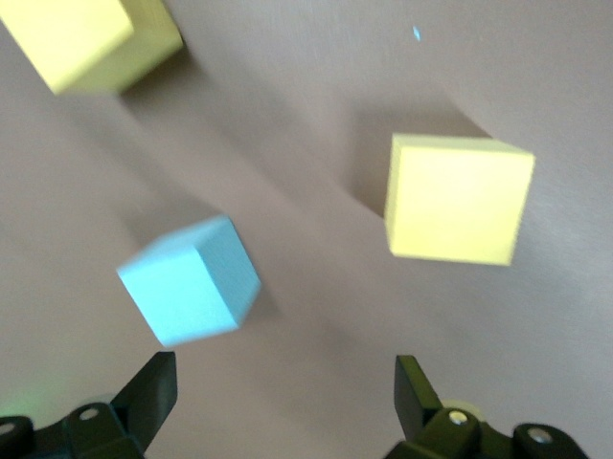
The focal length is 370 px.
From the camera's view, to catch the light blue matte foam cube at pixel (x=192, y=282) before it topples sideways into the yellow cube at pixel (x=83, y=45), put the support on its left or right side?
left
To bring the light blue matte foam cube at pixel (x=192, y=282) toward the yellow cube at pixel (x=83, y=45), should the gripper drag it leftward in the image?
yes
